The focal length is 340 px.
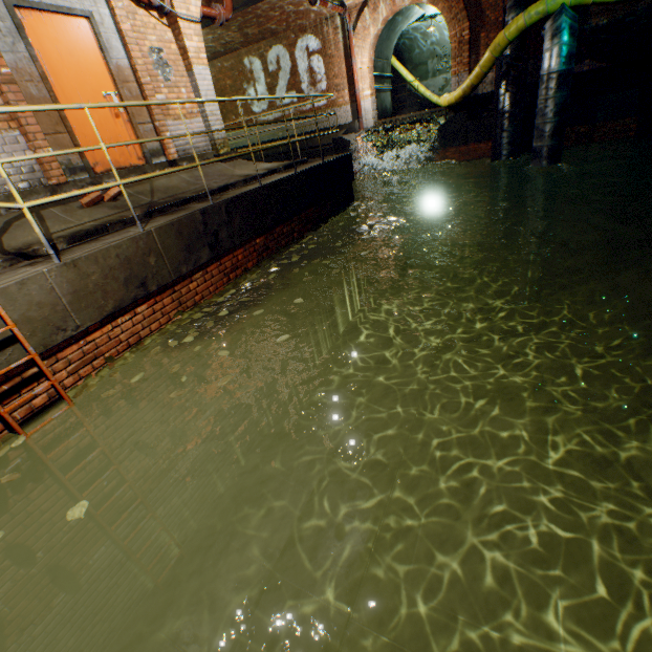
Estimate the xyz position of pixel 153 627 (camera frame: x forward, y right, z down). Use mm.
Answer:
(4409, -2251, 3934)

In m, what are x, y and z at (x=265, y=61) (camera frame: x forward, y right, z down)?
(15.01, -2.72, -11.94)

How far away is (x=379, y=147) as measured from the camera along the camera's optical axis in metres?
13.4

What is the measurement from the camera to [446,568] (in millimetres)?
5102

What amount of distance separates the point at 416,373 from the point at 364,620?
5127mm

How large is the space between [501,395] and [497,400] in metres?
0.20

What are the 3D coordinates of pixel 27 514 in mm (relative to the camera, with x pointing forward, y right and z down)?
(3282, -2910, 1836)

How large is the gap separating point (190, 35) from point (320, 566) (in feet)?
32.6

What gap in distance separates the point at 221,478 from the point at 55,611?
7.83 ft

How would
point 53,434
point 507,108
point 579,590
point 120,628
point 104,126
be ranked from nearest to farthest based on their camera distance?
point 53,434 < point 120,628 < point 579,590 < point 104,126 < point 507,108

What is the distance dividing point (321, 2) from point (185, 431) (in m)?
13.6

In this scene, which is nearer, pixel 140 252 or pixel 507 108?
pixel 140 252

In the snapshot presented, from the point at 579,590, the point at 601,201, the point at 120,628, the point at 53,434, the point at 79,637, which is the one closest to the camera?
the point at 53,434

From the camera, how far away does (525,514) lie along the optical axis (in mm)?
5567

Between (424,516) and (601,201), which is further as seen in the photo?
(601,201)

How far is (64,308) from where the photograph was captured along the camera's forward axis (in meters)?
3.35

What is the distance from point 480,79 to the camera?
10.3 m

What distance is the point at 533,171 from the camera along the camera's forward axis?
8862 millimetres

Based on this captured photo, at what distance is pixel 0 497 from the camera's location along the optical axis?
10.1 ft

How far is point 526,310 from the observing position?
411 inches

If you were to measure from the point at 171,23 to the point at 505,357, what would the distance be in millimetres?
10526

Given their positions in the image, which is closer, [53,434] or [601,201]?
[53,434]

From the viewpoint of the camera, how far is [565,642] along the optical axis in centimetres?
419
